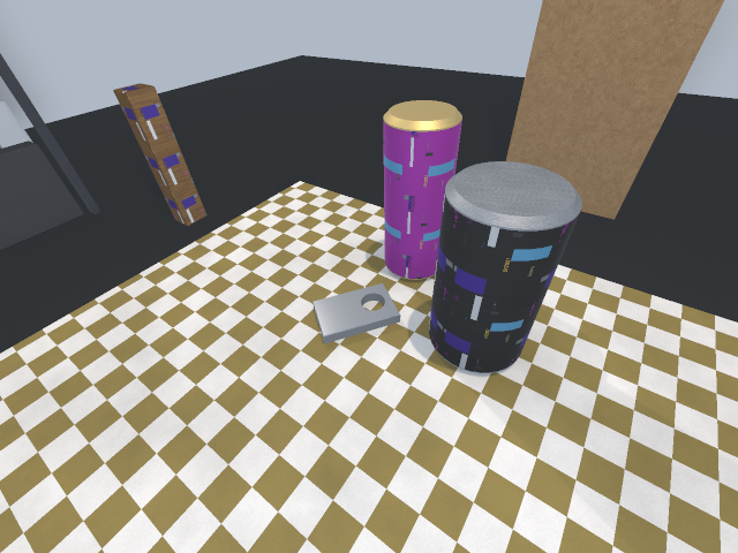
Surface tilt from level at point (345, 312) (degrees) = 0°
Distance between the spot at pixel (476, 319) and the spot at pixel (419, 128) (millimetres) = 122 mm
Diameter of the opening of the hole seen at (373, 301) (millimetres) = 19 mm
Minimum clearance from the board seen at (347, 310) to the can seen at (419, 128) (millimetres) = 18 mm
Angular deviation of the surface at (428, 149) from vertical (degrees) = 0°
